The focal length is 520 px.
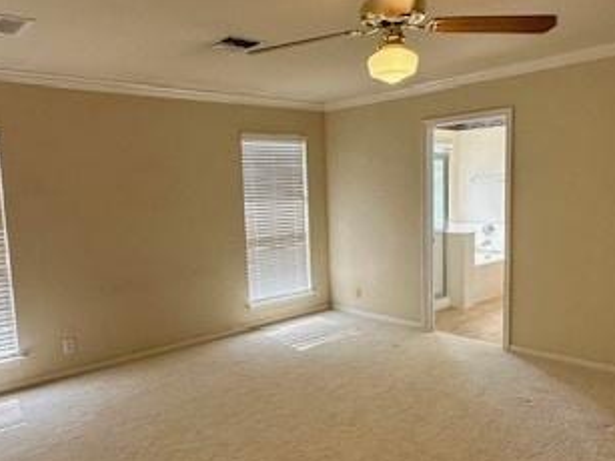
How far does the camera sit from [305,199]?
583 cm

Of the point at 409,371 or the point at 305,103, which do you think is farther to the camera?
the point at 305,103

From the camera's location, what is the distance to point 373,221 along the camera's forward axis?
219 inches

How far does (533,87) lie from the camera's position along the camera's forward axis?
426 cm

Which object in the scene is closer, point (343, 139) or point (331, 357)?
point (331, 357)

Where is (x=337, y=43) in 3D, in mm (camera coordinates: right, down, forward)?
(173, -1172, 3352)

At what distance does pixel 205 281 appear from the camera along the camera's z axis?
4959 mm

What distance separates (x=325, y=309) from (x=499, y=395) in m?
2.74

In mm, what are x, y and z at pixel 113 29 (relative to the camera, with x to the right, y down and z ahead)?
(-1112, -1135, 2937)

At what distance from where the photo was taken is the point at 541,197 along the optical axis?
4.27 metres

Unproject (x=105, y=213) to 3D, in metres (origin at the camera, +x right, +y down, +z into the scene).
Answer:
(-1.70, -0.14, 4.26)

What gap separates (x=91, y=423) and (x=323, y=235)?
3420mm

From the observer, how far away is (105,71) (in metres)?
3.90

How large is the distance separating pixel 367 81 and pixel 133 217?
2371 millimetres

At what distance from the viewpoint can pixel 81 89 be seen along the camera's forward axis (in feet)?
13.5

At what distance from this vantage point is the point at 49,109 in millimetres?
3952

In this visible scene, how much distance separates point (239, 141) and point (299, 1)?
8.57ft

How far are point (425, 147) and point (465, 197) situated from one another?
3266 millimetres

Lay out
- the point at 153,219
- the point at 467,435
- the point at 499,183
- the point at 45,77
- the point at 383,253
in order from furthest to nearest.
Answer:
the point at 499,183
the point at 383,253
the point at 153,219
the point at 45,77
the point at 467,435

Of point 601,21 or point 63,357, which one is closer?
point 601,21

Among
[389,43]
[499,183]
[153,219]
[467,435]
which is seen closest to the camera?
[389,43]

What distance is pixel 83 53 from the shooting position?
3.39 metres

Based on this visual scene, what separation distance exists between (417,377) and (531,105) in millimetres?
2312
